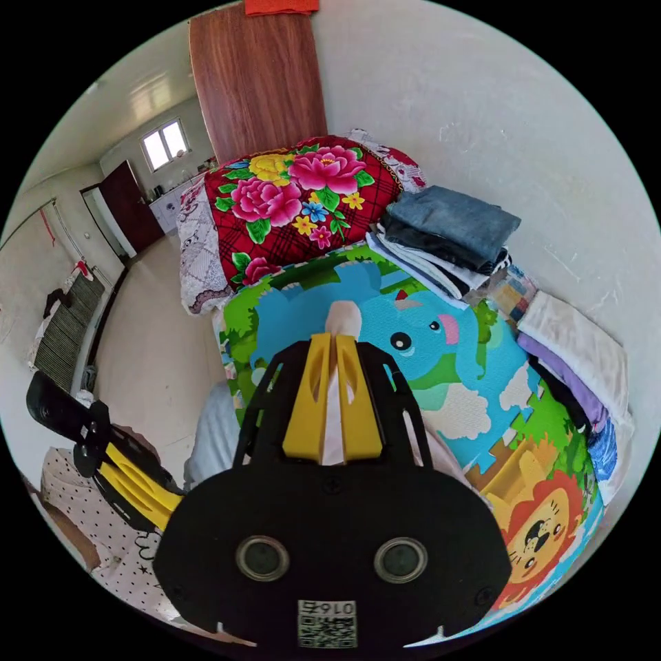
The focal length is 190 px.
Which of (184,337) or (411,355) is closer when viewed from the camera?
(411,355)

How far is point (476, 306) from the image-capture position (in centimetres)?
47.1

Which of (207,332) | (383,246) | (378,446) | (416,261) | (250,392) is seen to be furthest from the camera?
(207,332)

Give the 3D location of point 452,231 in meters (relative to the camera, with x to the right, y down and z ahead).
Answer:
(0.298, -0.267, 0.393)

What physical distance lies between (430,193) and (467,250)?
0.308m

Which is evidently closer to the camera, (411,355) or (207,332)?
(411,355)

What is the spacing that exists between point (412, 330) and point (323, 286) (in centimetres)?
28.1

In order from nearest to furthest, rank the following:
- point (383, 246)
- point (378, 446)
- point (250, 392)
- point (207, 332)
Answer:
point (378, 446)
point (250, 392)
point (383, 246)
point (207, 332)

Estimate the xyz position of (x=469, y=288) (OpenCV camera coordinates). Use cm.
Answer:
(34.4, -12.4, 41.4)

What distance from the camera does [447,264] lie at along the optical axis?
1.428 feet

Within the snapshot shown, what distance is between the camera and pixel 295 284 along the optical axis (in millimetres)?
564

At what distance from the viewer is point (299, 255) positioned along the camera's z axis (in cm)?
57.8

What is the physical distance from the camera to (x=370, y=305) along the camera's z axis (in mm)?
503

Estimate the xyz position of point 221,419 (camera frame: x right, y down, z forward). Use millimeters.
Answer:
(-311, 228, 452)

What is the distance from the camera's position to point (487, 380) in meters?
0.355

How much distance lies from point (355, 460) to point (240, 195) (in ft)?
2.585

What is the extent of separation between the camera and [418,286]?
1.733 feet

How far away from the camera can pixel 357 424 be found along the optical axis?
68 mm

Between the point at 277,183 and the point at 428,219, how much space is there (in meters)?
0.546

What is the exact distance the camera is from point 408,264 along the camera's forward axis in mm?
546

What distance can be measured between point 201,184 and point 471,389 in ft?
3.830

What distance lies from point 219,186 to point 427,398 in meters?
0.955

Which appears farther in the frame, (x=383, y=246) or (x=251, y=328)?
(x=383, y=246)
